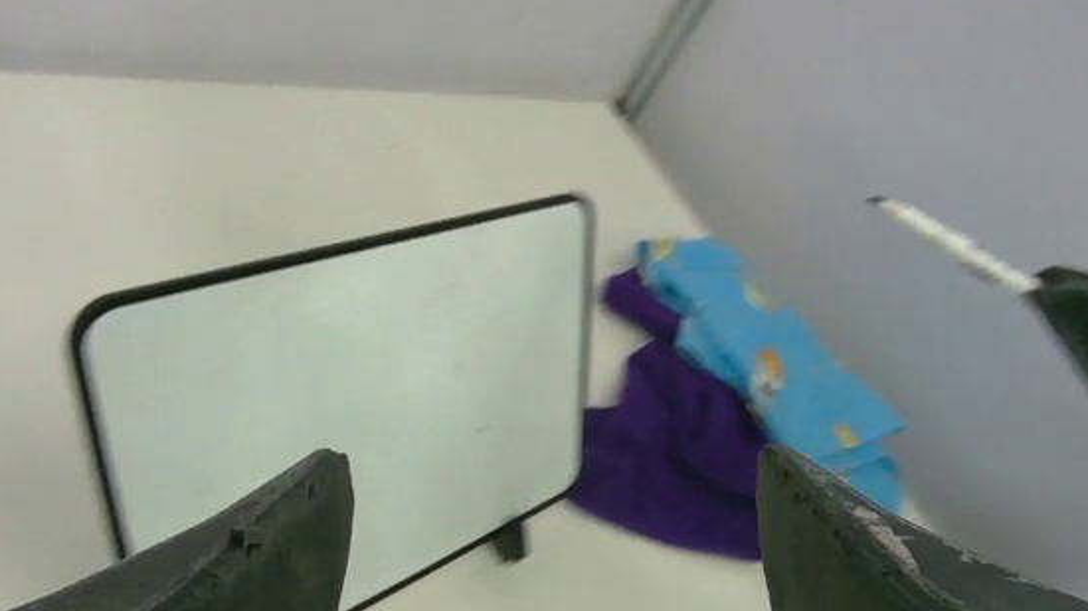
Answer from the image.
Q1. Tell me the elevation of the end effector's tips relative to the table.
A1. ~364 millimetres

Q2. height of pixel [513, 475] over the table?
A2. ~59 millimetres

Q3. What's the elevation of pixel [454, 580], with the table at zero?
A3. ~0 millimetres

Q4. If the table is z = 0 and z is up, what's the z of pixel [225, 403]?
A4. ~148 millimetres

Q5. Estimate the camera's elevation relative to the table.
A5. ~476 millimetres

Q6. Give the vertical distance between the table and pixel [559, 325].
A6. ~135 millimetres

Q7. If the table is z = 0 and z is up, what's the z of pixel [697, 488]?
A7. ~17 millimetres

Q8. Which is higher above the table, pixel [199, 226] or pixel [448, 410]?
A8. pixel [448, 410]

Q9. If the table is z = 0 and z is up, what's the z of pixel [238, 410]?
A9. ~144 millimetres

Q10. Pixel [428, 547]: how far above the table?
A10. ~40 millimetres

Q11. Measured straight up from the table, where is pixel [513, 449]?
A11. ~75 millimetres

